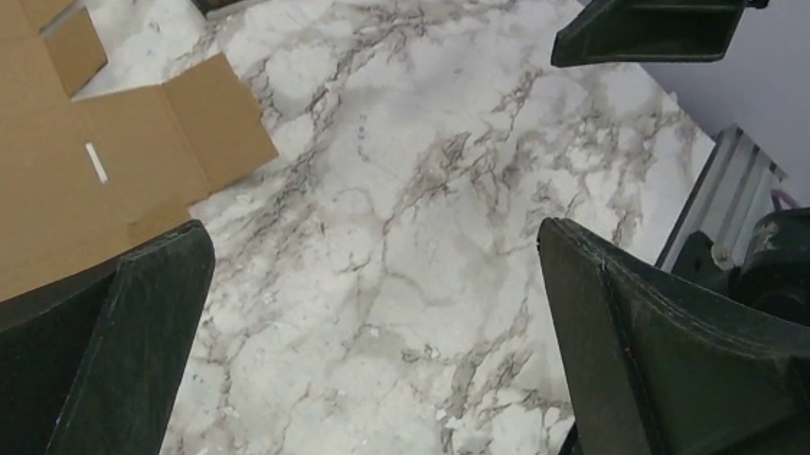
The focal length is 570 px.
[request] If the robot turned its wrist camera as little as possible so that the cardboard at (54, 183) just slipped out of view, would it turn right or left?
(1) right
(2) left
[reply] 1
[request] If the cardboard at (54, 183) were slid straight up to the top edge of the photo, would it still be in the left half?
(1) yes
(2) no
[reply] 1
